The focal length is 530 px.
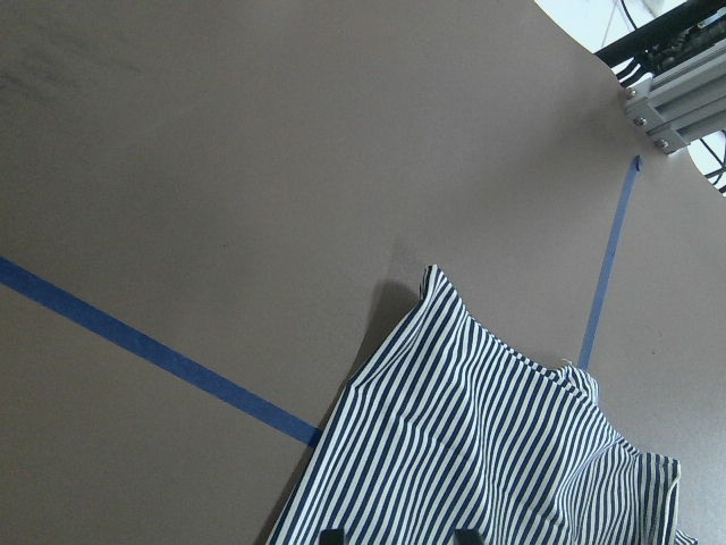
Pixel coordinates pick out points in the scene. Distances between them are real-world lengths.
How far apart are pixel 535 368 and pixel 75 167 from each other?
30.3cm

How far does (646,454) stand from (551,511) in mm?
116

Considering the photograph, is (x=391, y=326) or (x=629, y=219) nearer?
(x=391, y=326)

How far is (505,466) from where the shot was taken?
1.094ft

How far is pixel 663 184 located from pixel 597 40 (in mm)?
286

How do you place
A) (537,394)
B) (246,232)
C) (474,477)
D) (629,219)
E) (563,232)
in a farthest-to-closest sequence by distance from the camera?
(629,219), (563,232), (537,394), (474,477), (246,232)

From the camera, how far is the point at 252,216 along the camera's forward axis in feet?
0.95

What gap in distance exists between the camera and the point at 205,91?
0.29m

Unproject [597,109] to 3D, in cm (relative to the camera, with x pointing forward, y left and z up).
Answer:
(46.3, -20.5, 14.6)

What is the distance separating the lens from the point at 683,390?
1.455 feet

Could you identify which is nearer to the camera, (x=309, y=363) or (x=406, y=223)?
(x=309, y=363)

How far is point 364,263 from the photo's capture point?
0.32 meters

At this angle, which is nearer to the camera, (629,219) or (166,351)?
(166,351)

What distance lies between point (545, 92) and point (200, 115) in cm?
28.6

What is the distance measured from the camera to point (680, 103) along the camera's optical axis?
17.59 inches

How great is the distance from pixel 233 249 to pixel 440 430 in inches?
6.37

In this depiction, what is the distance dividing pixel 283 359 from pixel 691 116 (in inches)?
16.09

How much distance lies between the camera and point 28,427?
22.3cm

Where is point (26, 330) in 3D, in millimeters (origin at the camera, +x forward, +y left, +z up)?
(230, 147, -24)

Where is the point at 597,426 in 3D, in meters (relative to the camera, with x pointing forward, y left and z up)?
(0.371, -0.165, -0.106)

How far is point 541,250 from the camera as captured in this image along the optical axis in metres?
0.40

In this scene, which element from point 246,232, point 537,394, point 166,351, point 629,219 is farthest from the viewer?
point 629,219

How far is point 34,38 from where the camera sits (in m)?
0.26
